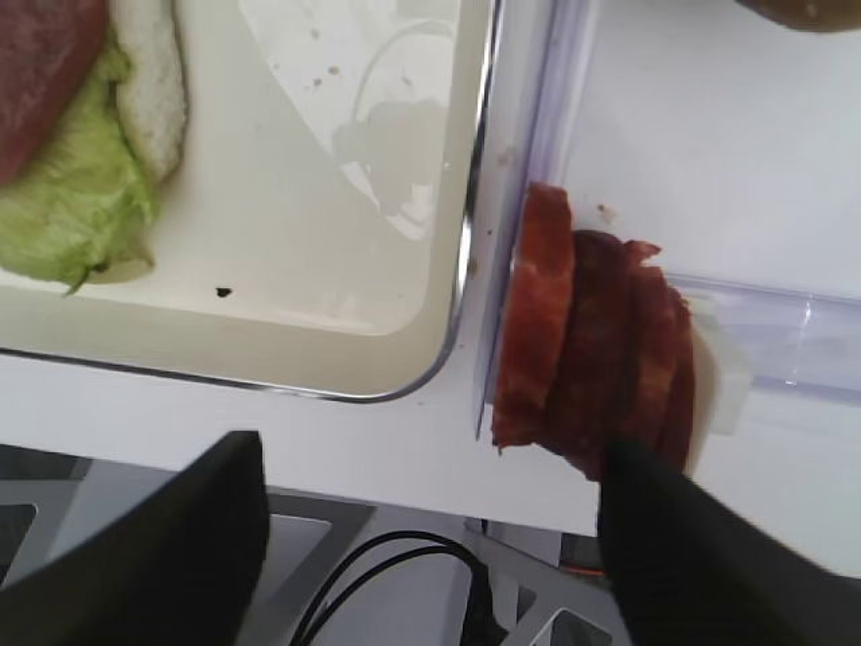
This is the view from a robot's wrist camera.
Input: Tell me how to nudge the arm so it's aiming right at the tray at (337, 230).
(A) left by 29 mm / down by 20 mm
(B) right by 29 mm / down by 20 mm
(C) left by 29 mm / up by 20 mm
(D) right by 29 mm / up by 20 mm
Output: (C) left by 29 mm / up by 20 mm
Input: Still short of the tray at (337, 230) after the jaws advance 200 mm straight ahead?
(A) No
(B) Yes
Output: (A) No
